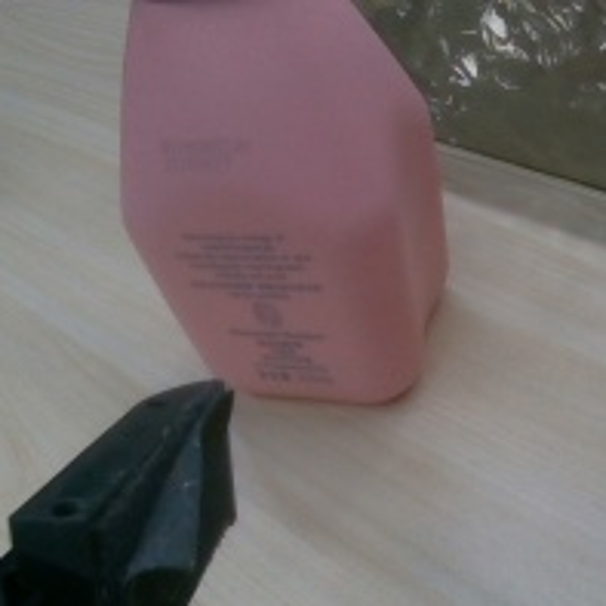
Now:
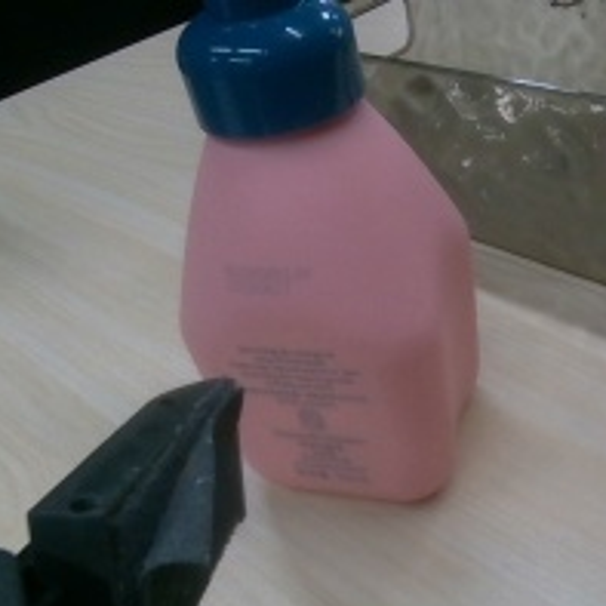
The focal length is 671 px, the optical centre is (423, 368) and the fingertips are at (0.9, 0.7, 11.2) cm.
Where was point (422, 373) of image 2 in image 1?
[379, 259]
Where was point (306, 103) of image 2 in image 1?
out of view
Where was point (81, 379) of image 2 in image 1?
[41, 299]
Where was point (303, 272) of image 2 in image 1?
[244, 145]
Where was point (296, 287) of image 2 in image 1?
[239, 163]
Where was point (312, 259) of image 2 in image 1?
[253, 130]
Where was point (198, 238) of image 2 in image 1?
[132, 111]
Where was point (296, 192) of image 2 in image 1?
[232, 54]
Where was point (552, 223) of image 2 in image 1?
[525, 120]
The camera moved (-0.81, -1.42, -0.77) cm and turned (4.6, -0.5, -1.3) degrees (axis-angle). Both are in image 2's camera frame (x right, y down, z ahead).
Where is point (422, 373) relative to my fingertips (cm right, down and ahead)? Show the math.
Match in image 1: (379, 259)
Lens distortion: small
Without the rotation = (379, 259) rotated by (-4.6, 0.5, 1.3) degrees = (387, 313)
Parallax in y = 313 - 373 = -60 px
Pixels from centre = 313 - 368 = -55 px
Depth = (focal length * move down - pixels from centre * move ahead) / parallax = (671 * (-1.42) - (-55) * (-0.77)) / (-60) = (-952.82 - 42.35) / (-60) = -995.17 / (-60) = 16.6 cm
Right of the camera = (x - centre x) * depth / focal length = (422 - 423) * 16.6 / 671 = 0.0 cm
Down from the camera = (y - centre y) * depth / focal length = (373 - 368) * 16.6 / 671 = 0.1 cm
From the fingertips = (right, down, depth) - fingertips = (0.0, 0.1, 16.6) - (0.9, 0.7, 11.2) = (-0.9, -0.6, 5.4) cm
Would closing now pinch that exact spot? no
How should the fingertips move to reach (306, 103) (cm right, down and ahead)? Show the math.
Match in image 1: out of view, so can't triangulate
Depth: about 13.7 cm
Right of the camera = (x - centre x) * depth / focal length = (306 - 423) * 13.7 / 671 = -2.4 cm
Down from the camera = (y - centre y) * depth / focal length = (103 - 368) * 13.7 / 671 = -5.4 cm
From the fingertips = (right, down, depth) - fingertips = (-2.4, -5.4, 13.7) - (0.9, 0.7, 11.2) = (-3.3, -6.1, 2.5) cm
Would closing now pinch that exact spot? no
